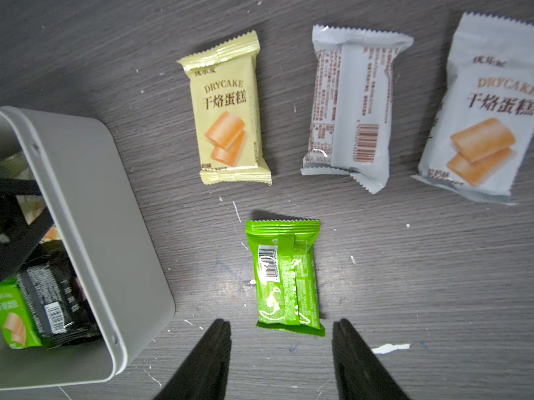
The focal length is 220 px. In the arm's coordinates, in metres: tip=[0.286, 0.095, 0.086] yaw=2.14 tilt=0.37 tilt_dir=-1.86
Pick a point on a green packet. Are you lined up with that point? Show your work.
Green packet: pixel (280, 240)
Where the gripper would land: (313, 260)
Error right in the image ≈ -0.024 m
Error up in the image ≈ 0.011 m
Image right, in the arm's axes = (cos(yaw), sin(yaw)) = (cos(2.14), sin(2.14)) = (-0.539, 0.842)
Image up, in the arm's axes = (-sin(yaw), cos(yaw)) = (-0.842, -0.539)
Move = error right × image right + error up × image up = -0.024 × (-0.539, 0.842) + 0.011 × (-0.842, -0.539) = (0.004, -0.026) m
Target = tip + move = (0.286, 0.095) + (0.004, -0.026) = (0.290, 0.069) m
Distance to move = √(0.004² + (-0.026)²) = 0.026 m
Lined up (within 0.02 m)? 0.026 ≥ 0.02, so no
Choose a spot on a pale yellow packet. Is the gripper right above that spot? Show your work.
Pale yellow packet: pixel (220, 70)
Where the gripper would land: (313, 260)
Error right in the image ≈ -0.062 m
Error up in the image ≈ 0.118 m
Image right, in the arm's axes = (cos(yaw), sin(yaw)) = (cos(2.14), sin(2.14)) = (-0.539, 0.842)
Image up, in the arm's axes = (-sin(yaw), cos(yaw)) = (-0.842, -0.539)
Move = error right × image right + error up × image up = -0.062 × (-0.539, 0.842) + 0.118 × (-0.842, -0.539) = (-0.066, -0.116) m
Target = tip + move = (0.286, 0.095) + (-0.066, -0.116) = (0.220, -0.021) m
Distance to move = √((-0.066)² + (-0.116)²) = 0.133 m
Lined up (within 0.02 m)? 0.133 ≥ 0.02, so no
